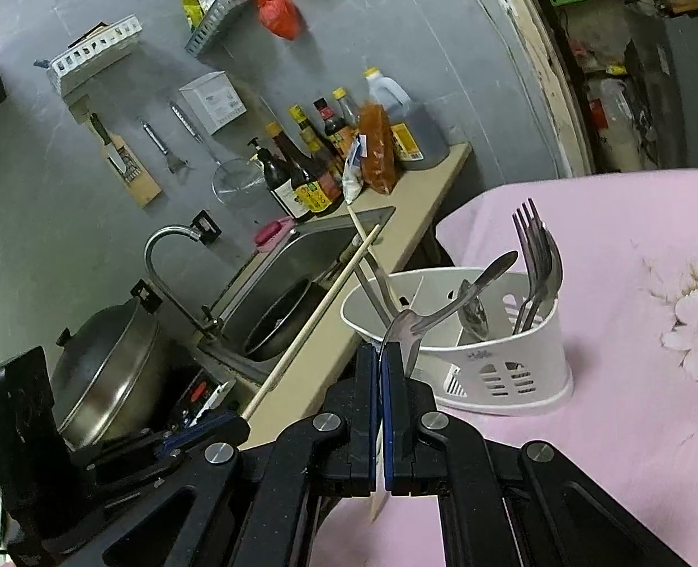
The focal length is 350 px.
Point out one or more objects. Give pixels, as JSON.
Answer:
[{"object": "metal spoon", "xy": [465, 298]}]

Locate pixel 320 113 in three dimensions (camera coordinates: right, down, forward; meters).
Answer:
(-0.078, -0.429, 0.798)

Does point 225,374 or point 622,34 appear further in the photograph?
point 622,34

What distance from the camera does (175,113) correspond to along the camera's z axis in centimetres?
75.2

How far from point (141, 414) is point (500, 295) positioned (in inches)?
20.19

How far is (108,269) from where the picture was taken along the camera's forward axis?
0.667 meters

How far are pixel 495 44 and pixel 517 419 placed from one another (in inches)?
25.04

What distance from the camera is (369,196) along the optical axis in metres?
0.780

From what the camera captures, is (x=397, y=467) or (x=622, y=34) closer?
(x=397, y=467)

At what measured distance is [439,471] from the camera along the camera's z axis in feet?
0.222

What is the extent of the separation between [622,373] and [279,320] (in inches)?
25.55

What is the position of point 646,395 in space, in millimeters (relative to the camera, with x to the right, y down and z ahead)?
(244, 99, 195)

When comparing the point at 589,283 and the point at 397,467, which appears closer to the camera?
the point at 397,467

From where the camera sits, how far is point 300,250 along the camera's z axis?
863mm

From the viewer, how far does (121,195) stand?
2.223ft

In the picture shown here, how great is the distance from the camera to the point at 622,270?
0.284 m

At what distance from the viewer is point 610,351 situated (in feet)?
0.805

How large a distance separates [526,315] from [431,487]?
0.562 ft
